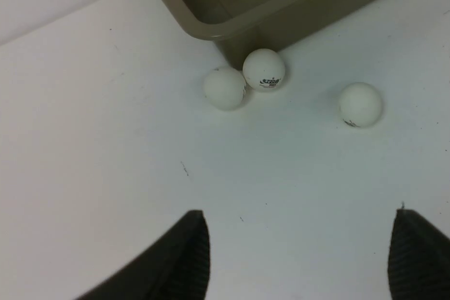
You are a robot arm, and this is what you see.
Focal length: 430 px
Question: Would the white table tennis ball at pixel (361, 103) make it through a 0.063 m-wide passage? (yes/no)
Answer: Yes.

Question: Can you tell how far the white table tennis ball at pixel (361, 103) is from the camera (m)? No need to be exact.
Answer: 0.37 m.

